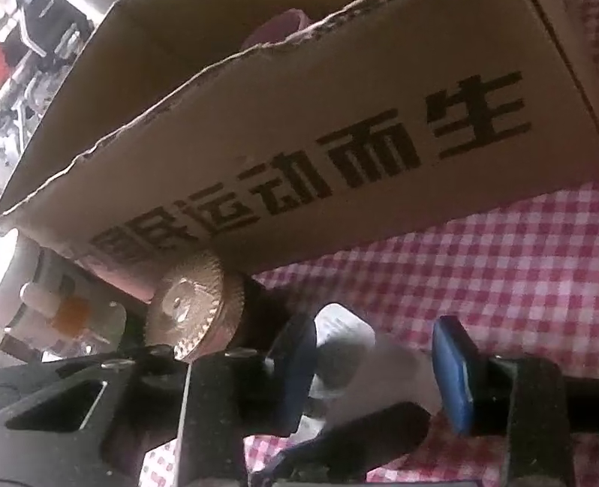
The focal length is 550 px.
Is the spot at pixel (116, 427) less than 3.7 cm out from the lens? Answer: No.
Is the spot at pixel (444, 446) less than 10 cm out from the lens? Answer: No.
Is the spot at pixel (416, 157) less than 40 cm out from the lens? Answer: Yes.
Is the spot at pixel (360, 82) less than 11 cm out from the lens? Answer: No.
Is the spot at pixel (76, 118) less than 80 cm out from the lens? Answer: Yes.
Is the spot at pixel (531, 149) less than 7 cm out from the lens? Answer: No.
